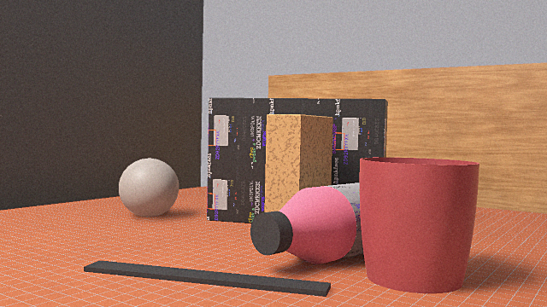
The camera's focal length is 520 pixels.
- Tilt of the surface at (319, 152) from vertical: 0 deg
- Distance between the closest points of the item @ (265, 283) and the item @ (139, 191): 17.8 cm
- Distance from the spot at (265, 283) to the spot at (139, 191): 26.6 cm
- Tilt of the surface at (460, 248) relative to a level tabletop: 83 deg
